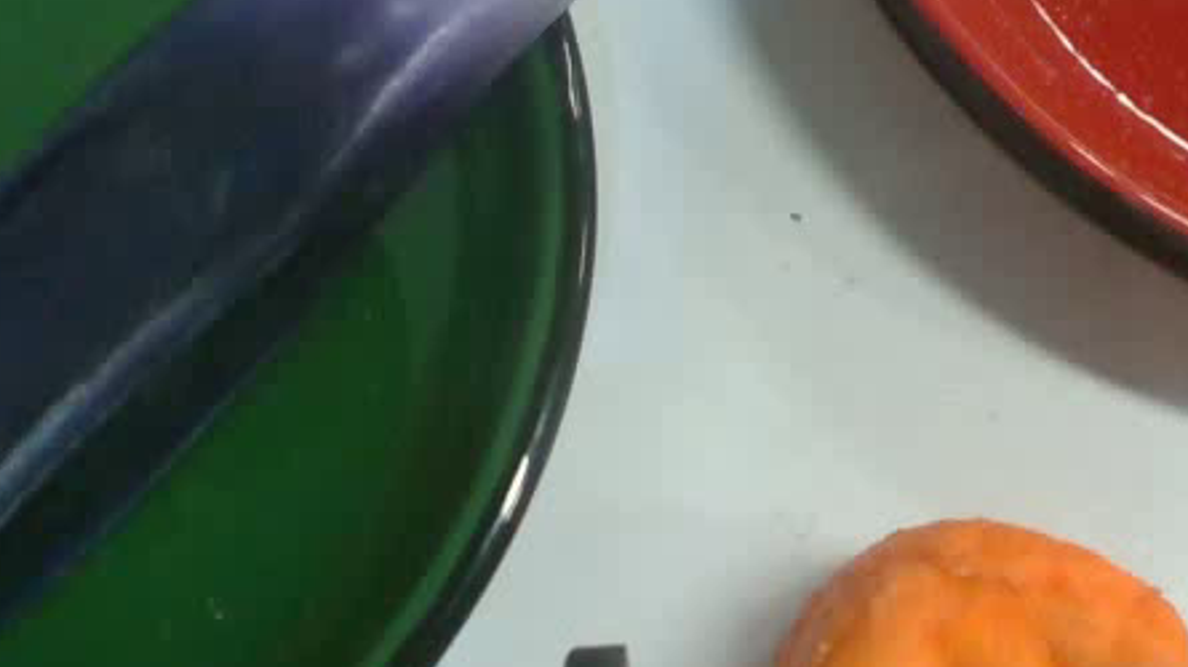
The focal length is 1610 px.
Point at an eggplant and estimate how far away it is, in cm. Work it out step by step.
Position in the image: (182, 212)
Edges: (91, 89), (298, 316)
Apparent size = sqrt((298 - 91)^2 + (316 - 89)^2) = 307 px
Real size: about 3.8 cm
Depth = focal length * real size / apparent size = 1610 * 3.8 / 307 = 19.9 cm
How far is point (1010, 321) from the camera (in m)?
0.250
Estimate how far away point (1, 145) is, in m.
0.258
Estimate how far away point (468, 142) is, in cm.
24.0
